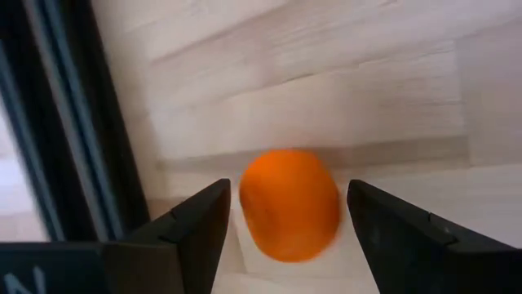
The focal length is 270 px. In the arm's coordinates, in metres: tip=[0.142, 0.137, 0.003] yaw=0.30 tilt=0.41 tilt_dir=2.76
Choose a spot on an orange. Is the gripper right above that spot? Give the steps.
Orange: pixel (290, 202)
Going straight down, the gripper lands at: (287, 195)
Error right in the picture ≈ 0.004 m
Error up in the picture ≈ 0.001 m
Picture right, in the arm's axes = (cos(yaw), sin(yaw)) = (cos(0.30), sin(0.30)) = (0.955, 0.296)
Picture up, in the arm's axes = (-sin(yaw), cos(yaw)) = (-0.296, 0.955)
Move = error right × picture right + error up × picture up = 0.004 × (0.955, 0.296) + 0.001 × (-0.296, 0.955) = (0.004, 0.002) m
Target = tip + move = (0.142, 0.137) + (0.004, 0.002) = (0.146, 0.139) m
Length of the move = √(0.004² + 0.002²) = 0.004 m
Lined up (within 0.02 m)? 0.004 < 0.02, so yes
